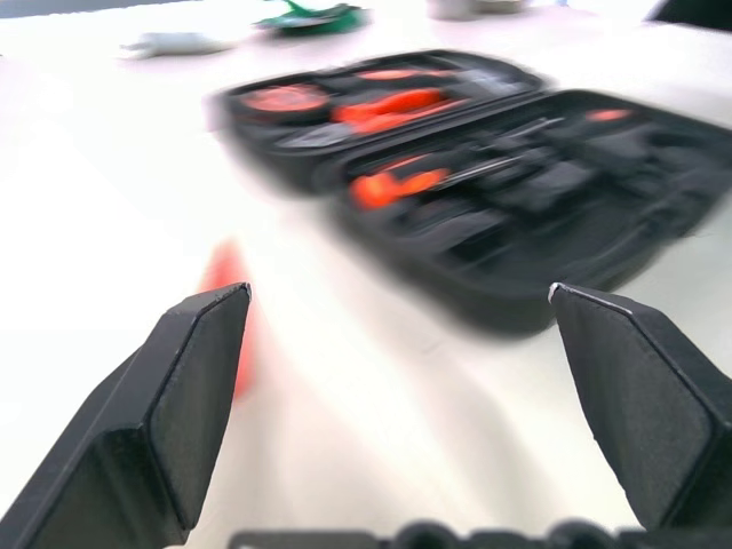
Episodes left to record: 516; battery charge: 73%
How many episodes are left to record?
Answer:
516 episodes.
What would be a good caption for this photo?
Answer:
A gripper reaches over a white table where a black case holds orange and black tools.
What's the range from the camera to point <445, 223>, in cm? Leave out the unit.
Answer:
20.1
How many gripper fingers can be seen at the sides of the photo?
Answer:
Two.
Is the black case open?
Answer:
Yes, it's open.
